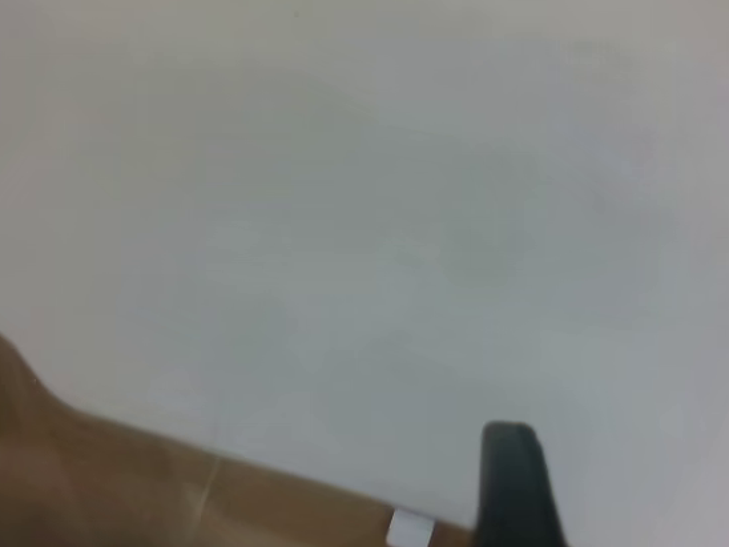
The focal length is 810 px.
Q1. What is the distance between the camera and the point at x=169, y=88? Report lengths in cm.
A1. 44.0

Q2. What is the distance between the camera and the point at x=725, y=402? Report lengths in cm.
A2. 41.4

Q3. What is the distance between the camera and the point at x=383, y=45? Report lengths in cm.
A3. 45.8

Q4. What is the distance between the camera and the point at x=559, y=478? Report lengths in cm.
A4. 39.6

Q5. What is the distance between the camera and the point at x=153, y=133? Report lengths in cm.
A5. 43.2

